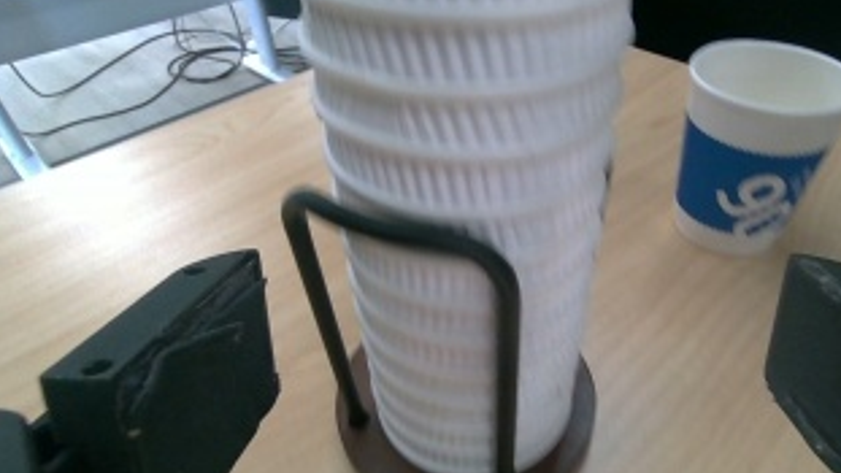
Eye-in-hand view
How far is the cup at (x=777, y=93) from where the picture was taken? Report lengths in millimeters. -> 305 millimeters
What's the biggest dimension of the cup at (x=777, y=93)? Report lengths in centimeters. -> 10.9 centimeters
